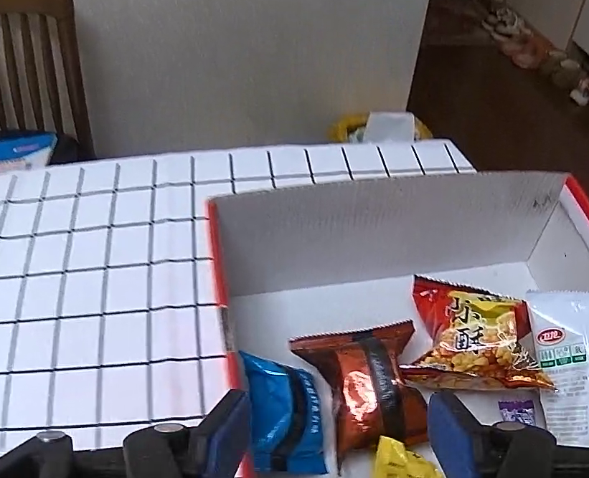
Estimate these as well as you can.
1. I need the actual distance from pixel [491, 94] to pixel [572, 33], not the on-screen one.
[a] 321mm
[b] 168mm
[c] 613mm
c
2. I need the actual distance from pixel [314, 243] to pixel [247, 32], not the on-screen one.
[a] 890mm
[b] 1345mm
a
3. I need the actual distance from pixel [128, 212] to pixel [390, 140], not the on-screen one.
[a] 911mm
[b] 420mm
a
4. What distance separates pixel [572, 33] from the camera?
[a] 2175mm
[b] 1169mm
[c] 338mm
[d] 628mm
a
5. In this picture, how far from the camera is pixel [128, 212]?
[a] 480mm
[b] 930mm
a
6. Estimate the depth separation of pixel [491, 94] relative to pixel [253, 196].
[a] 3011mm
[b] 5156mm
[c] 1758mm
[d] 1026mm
c
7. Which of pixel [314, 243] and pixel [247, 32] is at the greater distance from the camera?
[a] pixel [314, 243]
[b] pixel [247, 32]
b
